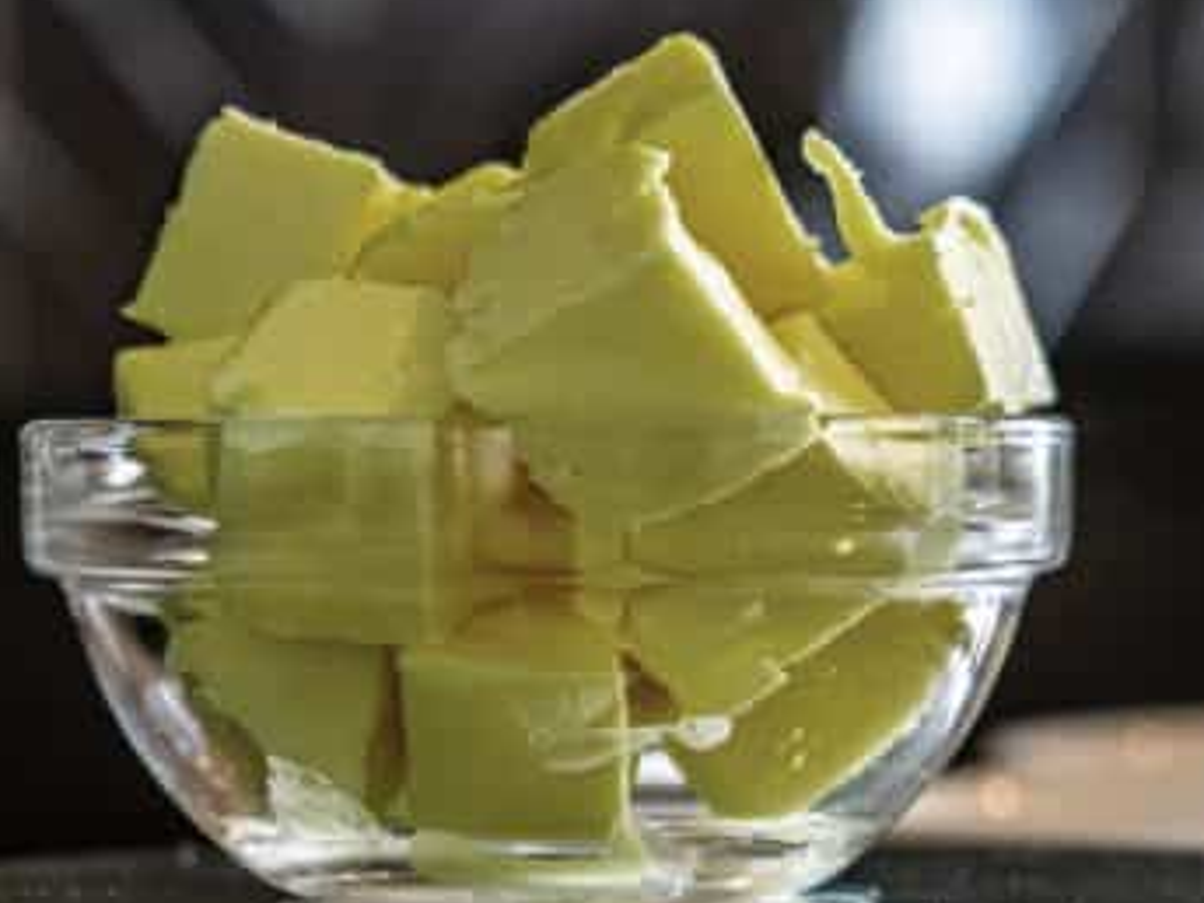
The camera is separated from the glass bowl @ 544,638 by 60.3 cm.
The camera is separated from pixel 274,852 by 63.2 cm.
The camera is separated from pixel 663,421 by 58.5 cm.
